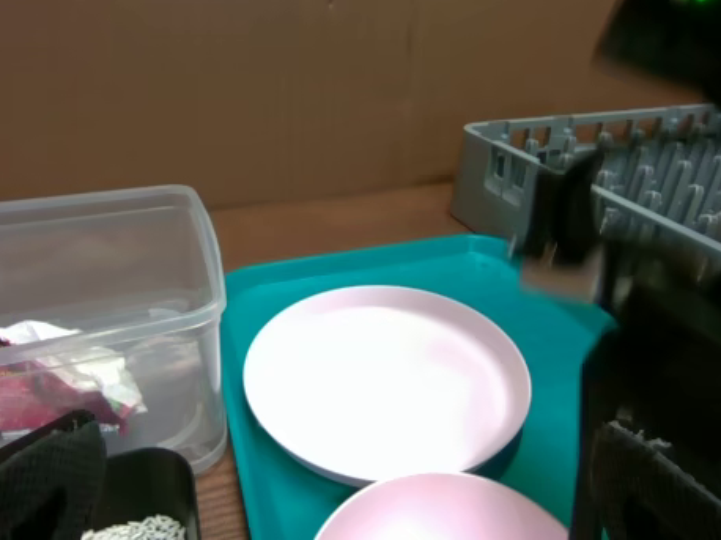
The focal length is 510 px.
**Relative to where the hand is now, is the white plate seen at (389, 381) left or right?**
right

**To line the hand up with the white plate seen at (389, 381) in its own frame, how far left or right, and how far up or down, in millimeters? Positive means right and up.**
(27, -159)

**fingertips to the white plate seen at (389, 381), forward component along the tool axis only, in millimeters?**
208

